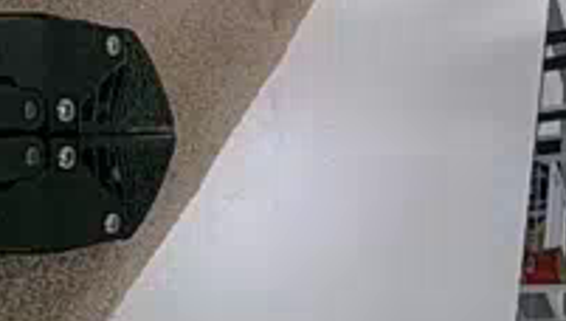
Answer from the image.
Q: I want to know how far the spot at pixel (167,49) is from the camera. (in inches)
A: About 10.6 inches.
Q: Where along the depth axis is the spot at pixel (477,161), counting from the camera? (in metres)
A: 0.574 metres or so.
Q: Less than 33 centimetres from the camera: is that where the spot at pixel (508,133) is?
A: nope
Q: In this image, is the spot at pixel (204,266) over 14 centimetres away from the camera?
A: yep
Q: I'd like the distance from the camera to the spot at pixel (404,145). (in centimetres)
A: About 45.5 centimetres from the camera.
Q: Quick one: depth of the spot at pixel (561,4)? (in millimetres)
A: Roughly 5613 millimetres.
